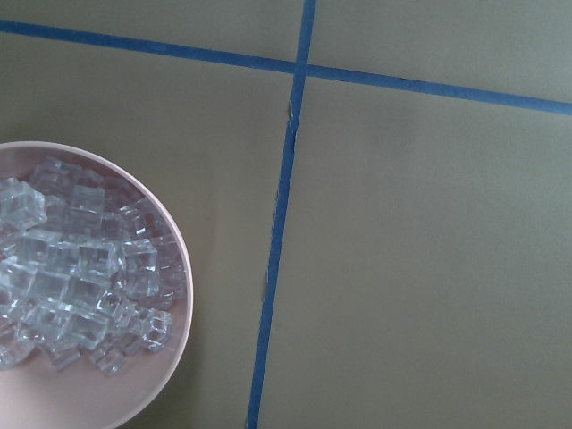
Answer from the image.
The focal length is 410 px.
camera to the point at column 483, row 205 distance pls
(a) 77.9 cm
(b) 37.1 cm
(b)
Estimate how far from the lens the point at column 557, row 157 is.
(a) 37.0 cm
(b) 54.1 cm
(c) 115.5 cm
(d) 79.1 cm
(a)
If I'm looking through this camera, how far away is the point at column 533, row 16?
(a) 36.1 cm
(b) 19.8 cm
(a)
